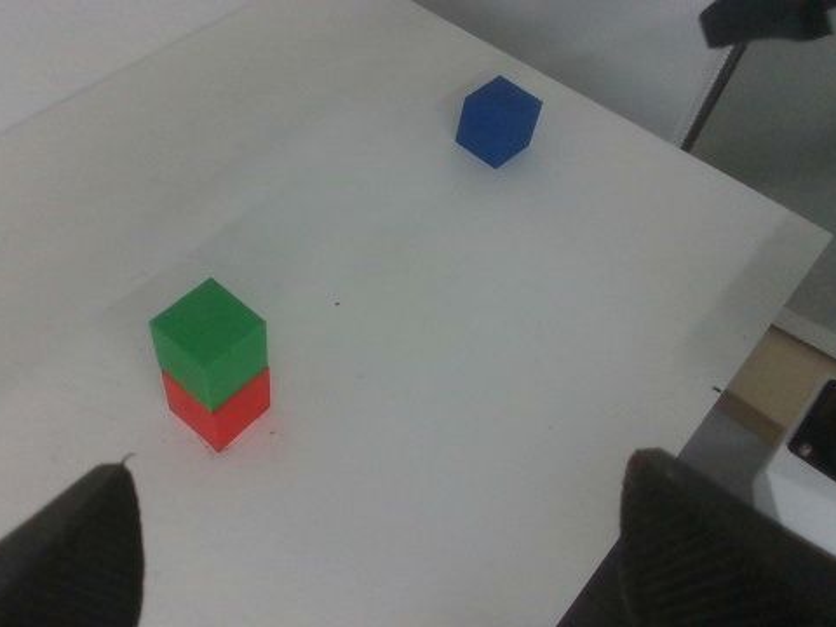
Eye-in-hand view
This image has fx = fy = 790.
> For my lab report, what is the width of the blue cube?
Roughly 6.7 cm.
